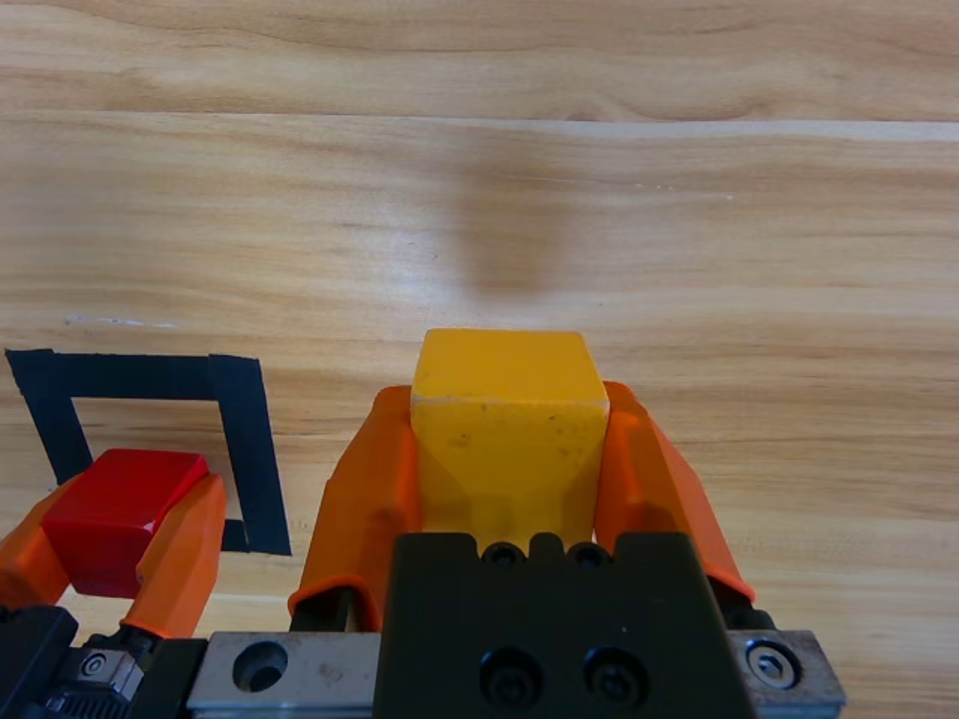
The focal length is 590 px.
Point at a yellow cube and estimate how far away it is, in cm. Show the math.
Pixel: (511, 405)
Endpoints: (417, 440), (603, 440)
Size in the image = 603 − 417 = 186 px
True size ≈ 3.8 cm
Depth = focal length × true size / size in the image = 590 × 3.8 / 186 = 12.1 cm
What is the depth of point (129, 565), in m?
0.21
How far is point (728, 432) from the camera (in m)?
0.23
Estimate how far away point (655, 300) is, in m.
0.21
